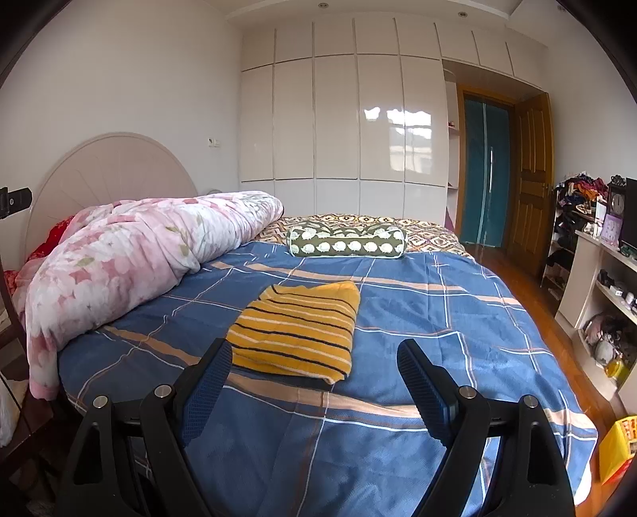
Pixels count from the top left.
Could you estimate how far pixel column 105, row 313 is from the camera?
Approx. 40.8 centimetres
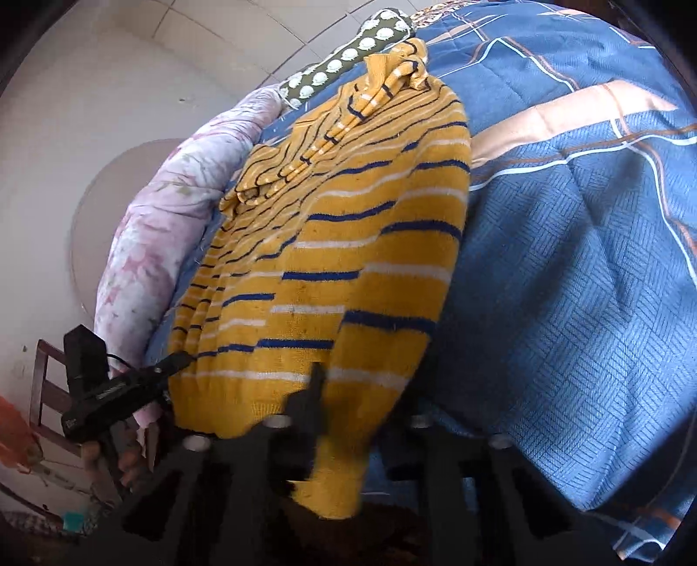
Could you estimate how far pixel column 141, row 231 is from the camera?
Approx. 50.0 centimetres
